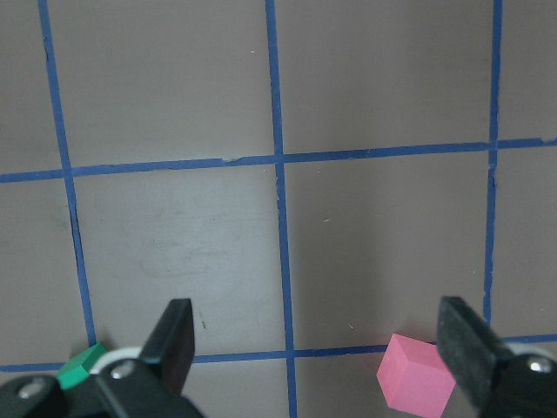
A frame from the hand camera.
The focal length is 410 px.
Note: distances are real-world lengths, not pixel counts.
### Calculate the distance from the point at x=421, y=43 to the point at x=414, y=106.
6.6 cm

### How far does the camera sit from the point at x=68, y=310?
48.4 cm

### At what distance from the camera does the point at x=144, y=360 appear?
10.7 cm

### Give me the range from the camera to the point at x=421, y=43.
43.1 cm

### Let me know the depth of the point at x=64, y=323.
48.7 cm

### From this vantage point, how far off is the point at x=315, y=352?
49.4 cm

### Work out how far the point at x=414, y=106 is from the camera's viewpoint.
44.3 cm

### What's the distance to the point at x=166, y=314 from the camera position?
13.0 cm

